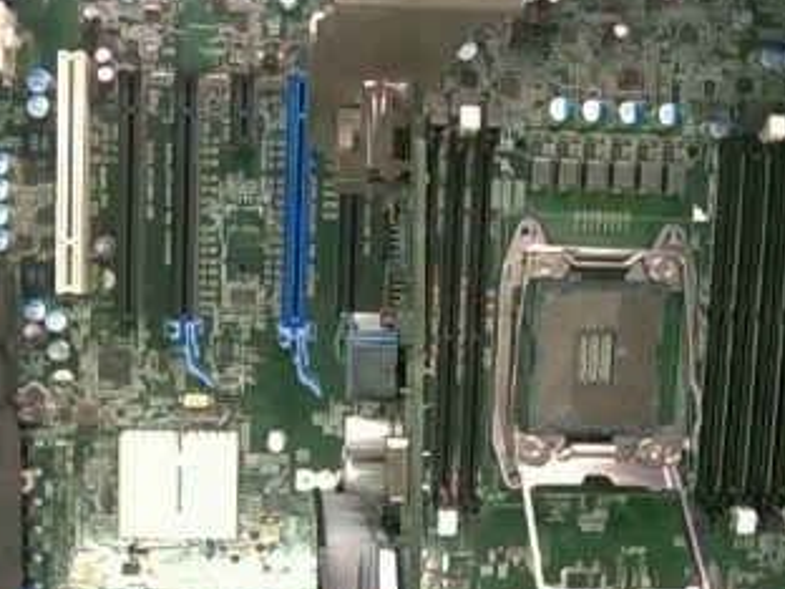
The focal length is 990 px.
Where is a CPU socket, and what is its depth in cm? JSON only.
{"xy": [597, 376], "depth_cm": 38.1}
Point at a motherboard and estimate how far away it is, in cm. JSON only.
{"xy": [215, 363], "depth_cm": 37.5}
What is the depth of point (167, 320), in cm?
36.6
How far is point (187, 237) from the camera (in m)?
0.367
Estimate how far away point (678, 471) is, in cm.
38.4
